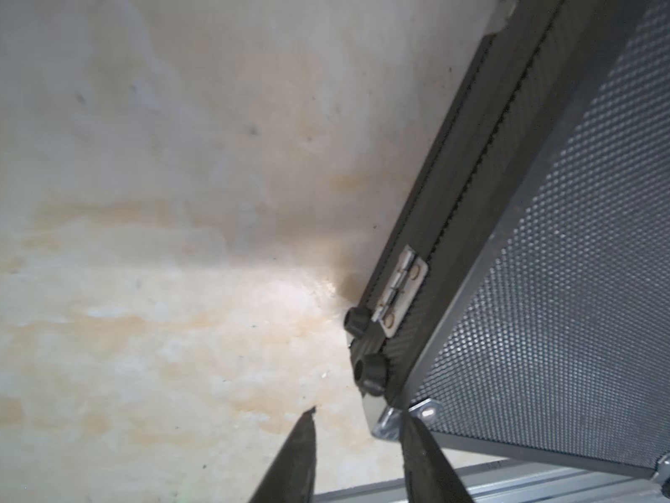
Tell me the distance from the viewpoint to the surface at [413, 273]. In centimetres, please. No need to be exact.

Looks like 10 cm.

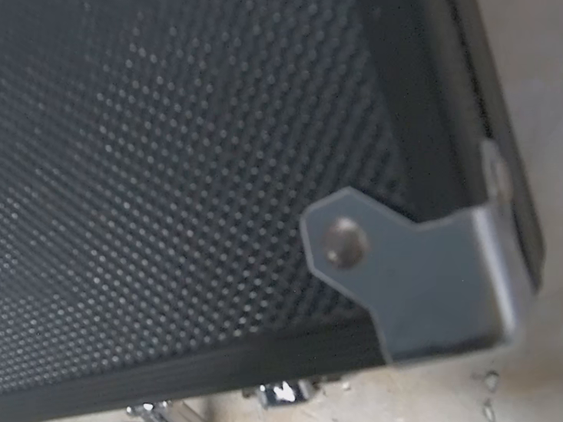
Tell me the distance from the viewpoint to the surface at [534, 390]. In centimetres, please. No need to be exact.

Looks like 11 cm.

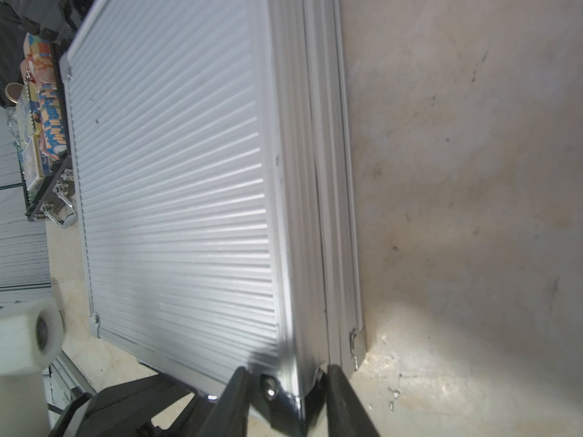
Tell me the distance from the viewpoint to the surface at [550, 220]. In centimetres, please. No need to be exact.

Looks like 8 cm.

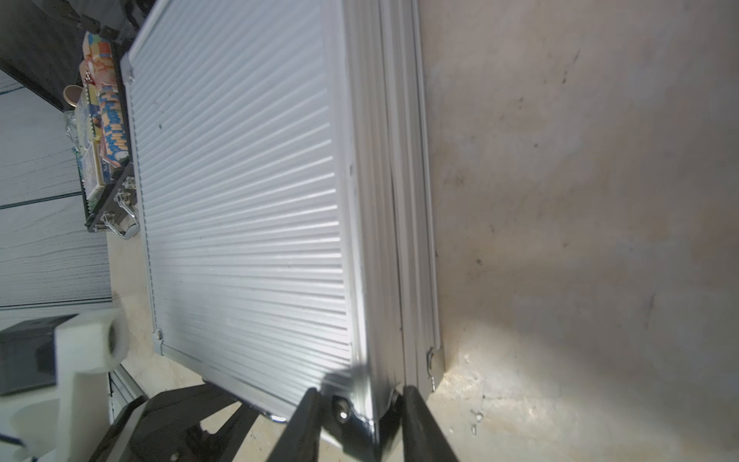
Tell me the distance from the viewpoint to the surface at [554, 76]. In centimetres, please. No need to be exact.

Looks like 9 cm.

